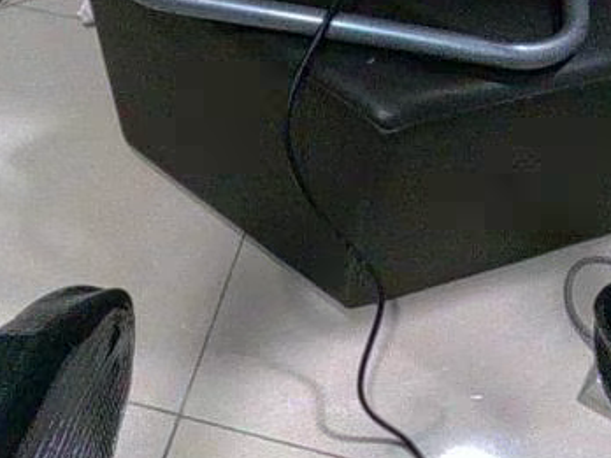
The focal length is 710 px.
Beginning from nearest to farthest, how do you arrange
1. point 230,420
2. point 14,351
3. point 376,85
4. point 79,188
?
point 14,351
point 376,85
point 230,420
point 79,188

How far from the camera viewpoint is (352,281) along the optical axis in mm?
777

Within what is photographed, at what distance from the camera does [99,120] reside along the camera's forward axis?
967mm

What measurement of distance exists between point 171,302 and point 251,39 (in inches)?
13.37

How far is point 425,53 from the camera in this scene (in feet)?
1.900

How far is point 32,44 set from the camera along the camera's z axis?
104.0 cm

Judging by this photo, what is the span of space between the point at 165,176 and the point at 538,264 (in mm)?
478

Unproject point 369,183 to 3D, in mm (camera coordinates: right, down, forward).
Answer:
(55, -39, 628)

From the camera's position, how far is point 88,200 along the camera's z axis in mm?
892

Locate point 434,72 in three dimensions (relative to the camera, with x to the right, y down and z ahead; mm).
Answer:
(103, -125, 583)

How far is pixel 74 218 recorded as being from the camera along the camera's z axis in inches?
34.54

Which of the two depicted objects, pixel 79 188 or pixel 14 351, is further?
pixel 79 188

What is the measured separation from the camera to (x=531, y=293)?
85.2 centimetres

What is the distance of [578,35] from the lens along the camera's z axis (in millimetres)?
590

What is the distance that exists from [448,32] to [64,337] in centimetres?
54.3

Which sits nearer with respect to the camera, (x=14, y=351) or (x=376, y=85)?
(x=14, y=351)

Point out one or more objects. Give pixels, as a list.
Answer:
- thin black wire (360, 362)

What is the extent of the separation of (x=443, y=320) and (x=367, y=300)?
0.298ft
